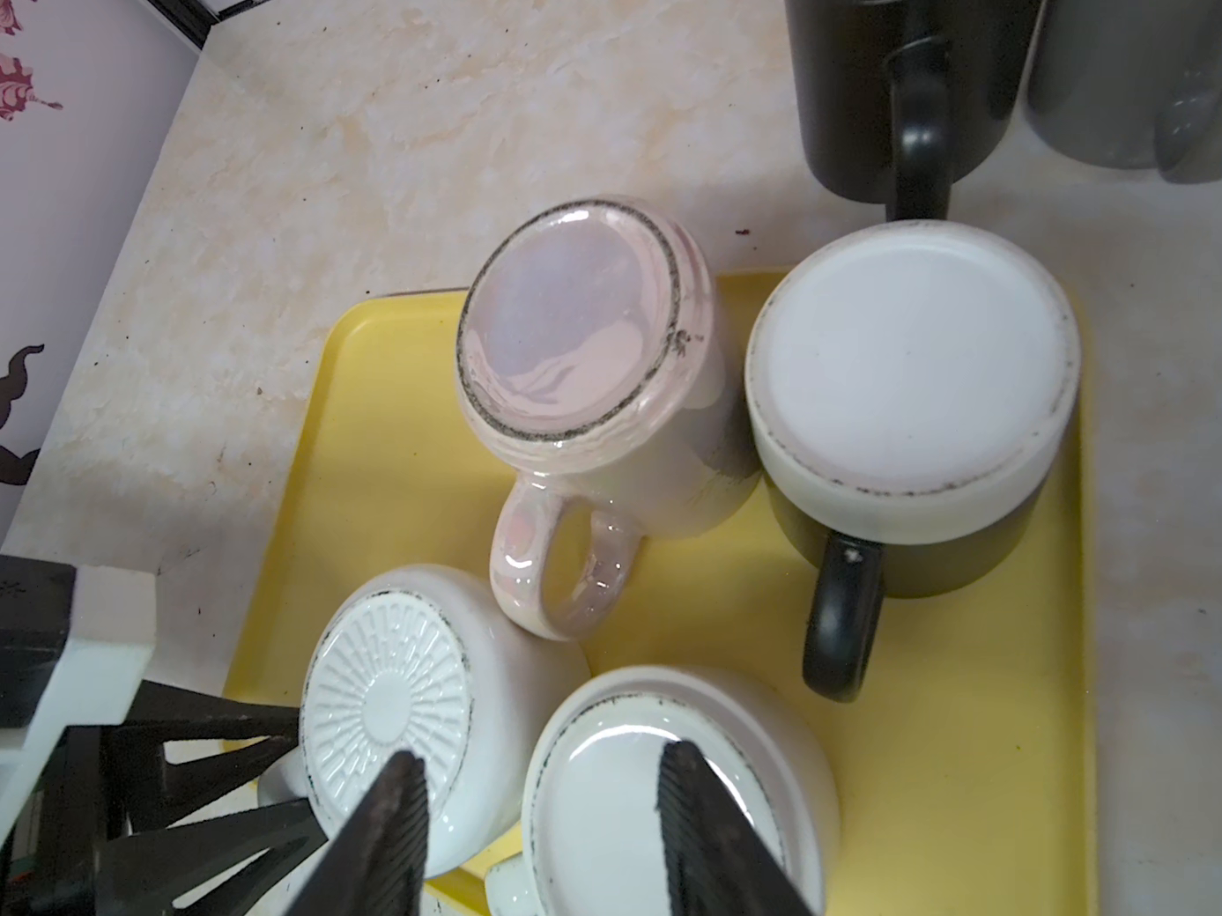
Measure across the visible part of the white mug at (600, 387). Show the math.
True size ~ 13.5 cm
Edge pixels: (569, 203), (631, 561)
Apparent size = sqrt((631 - 569)**2 + (561 - 203)**2) = 363 px
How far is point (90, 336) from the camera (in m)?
0.593
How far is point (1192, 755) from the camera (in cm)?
17.0
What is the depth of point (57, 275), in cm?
62.9
